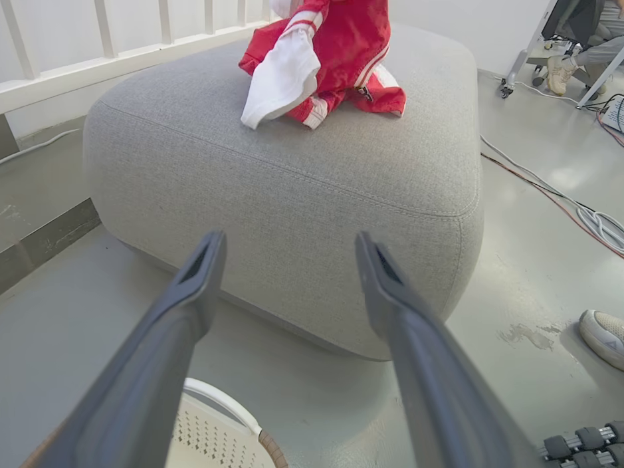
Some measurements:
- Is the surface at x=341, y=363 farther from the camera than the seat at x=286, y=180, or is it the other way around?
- the surface at x=341, y=363
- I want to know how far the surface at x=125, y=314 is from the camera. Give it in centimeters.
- 51.0 centimeters
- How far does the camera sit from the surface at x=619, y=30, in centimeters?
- 175.1 centimeters
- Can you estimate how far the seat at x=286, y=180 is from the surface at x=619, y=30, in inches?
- 95.3 inches
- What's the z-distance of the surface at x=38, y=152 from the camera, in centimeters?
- 65.1 centimeters
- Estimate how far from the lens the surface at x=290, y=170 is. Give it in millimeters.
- 340 millimeters
